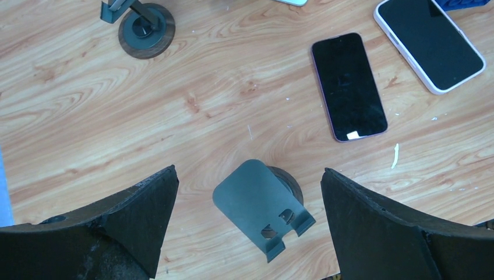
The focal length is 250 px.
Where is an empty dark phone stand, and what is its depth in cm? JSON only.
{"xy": [263, 207], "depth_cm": 27.0}
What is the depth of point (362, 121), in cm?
33.2
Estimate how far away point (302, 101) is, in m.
0.353
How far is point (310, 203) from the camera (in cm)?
33.2
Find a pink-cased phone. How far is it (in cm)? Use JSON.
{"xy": [430, 41], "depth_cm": 33.2}
